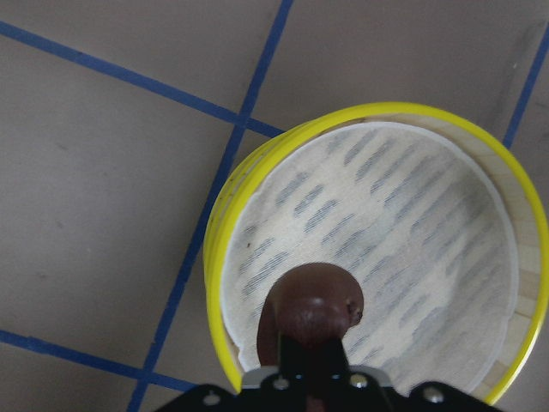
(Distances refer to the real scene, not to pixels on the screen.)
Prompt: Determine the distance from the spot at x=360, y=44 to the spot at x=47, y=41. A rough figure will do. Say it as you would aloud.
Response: twenty-six centimetres

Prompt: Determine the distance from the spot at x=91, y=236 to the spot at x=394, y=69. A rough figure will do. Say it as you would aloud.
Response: thirty-one centimetres

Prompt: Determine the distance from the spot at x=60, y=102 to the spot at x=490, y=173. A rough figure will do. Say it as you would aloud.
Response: thirty-three centimetres

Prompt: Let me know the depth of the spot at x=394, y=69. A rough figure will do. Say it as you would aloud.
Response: thirty-six centimetres

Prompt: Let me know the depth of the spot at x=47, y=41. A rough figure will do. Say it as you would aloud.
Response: thirty-two centimetres

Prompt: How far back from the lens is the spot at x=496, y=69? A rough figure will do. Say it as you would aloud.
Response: thirty-eight centimetres

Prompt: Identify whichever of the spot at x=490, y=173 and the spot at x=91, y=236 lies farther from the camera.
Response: the spot at x=91, y=236

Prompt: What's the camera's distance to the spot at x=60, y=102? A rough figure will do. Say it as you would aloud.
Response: thirty-two centimetres

